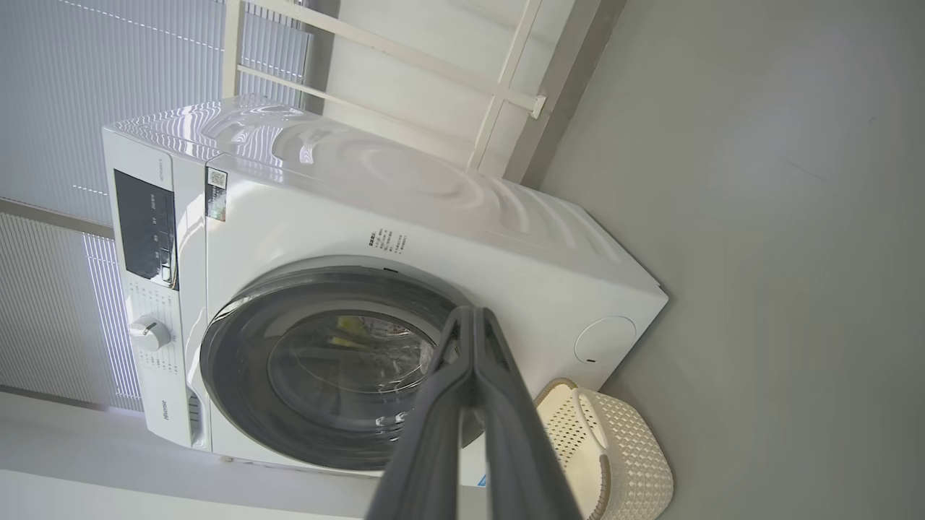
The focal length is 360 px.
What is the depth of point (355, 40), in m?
0.913
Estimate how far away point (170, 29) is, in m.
1.015
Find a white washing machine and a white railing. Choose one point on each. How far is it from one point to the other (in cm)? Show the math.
White washing machine: at (309, 239), depth ≈ 44.5 cm
White railing: at (380, 42), depth ≈ 92.1 cm
Gap in the image plane ≈ 54.0 cm
Depth gap = 92.1 - 44.5 = 47.6 cm
Straight-line distance = sqrt(gap in the image plane^2 + depth gap^2) = sqrt(54.0^2 + 47.6^2) = 72.0 cm
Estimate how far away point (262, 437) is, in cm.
57.7
